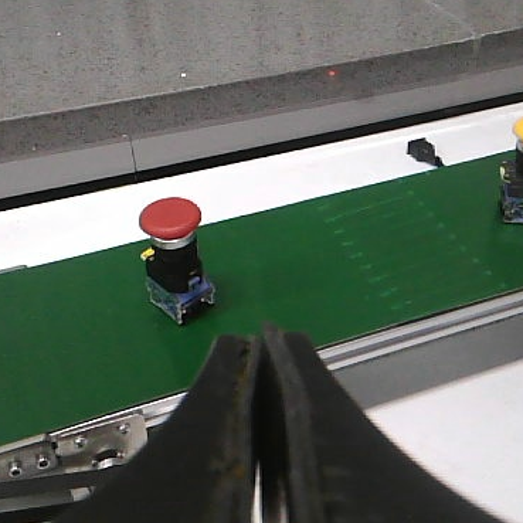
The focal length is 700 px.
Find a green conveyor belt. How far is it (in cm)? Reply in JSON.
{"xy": [26, 352], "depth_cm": 43.7}
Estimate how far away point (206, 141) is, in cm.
71.9
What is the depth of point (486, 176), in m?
0.573
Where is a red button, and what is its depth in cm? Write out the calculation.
Location: (172, 217)
Edge pixels: (139, 218), (200, 218)
Size in pixels = 200 - 139 = 61 px
True size: about 3.7 cm
Distance from the camera = focal length * true size / size in pixels = 700 * 3.7 / 61 = 42.5 cm
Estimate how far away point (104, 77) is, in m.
0.699
